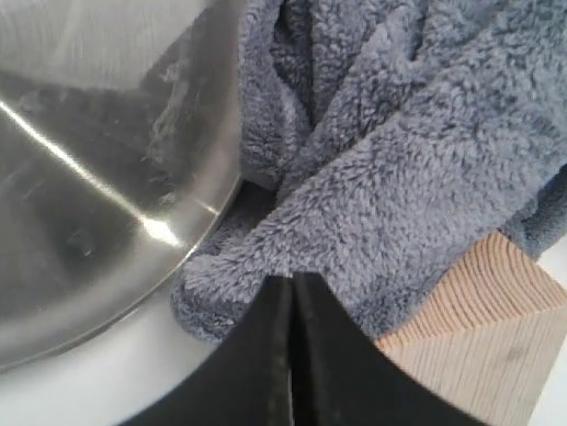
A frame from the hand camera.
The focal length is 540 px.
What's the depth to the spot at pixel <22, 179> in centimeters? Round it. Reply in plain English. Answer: 22cm.
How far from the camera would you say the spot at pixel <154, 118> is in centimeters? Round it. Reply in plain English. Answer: Roughly 23cm.
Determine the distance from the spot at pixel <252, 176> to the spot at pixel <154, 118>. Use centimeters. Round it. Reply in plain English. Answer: Roughly 5cm.
